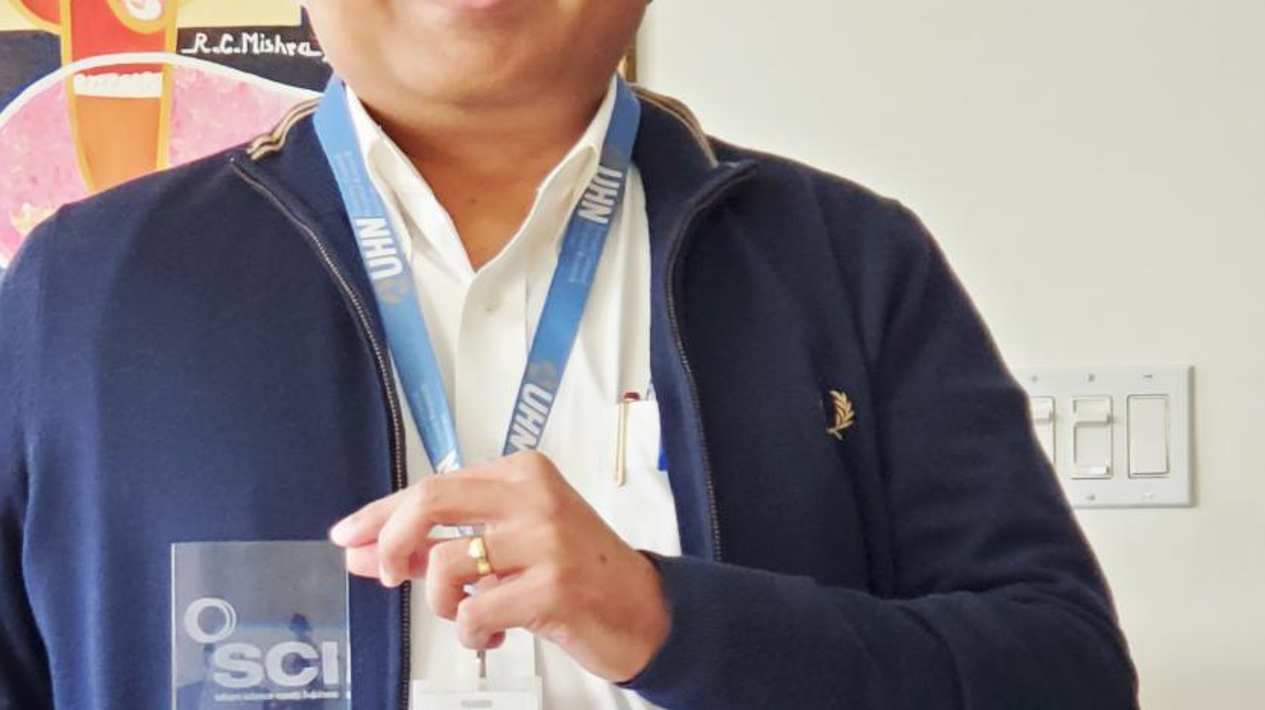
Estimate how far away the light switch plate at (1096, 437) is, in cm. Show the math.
Endpoints: (1031, 419), (1194, 419)
Actual span ≈ 19.8 cm
Apparent span = 1194 − 1031 = 163 px
Focal length ≈ 2030 px
Depth = focal length × actual span ÷ apparent span = 2030 × 19.8 ÷ 163 = 246.6 cm
